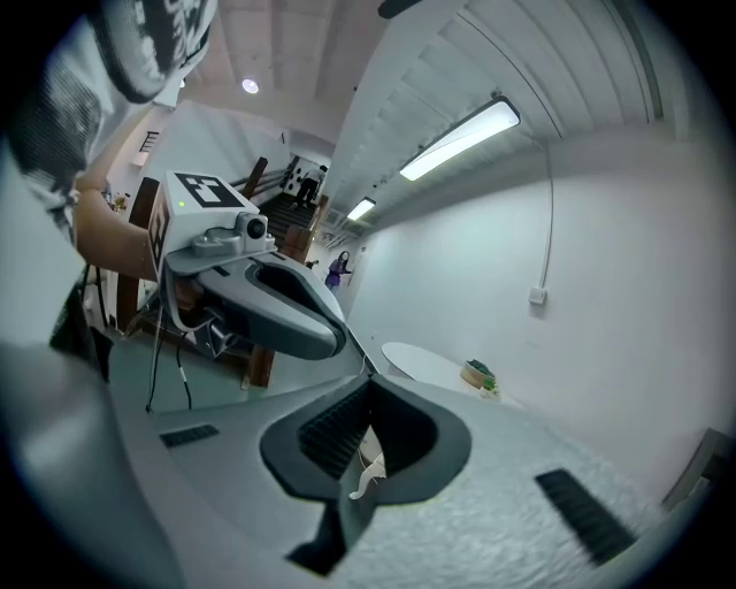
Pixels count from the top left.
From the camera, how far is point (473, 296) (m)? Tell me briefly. 1.24 metres from the camera.
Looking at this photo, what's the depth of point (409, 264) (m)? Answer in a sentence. I'd say 2.22 metres.
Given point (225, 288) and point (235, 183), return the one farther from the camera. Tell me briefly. point (235, 183)
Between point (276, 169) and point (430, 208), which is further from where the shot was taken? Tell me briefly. Point (276, 169), by depth.
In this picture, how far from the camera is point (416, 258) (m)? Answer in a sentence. That's 2.12 metres.
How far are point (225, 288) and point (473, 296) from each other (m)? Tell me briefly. About 1.46 metres.
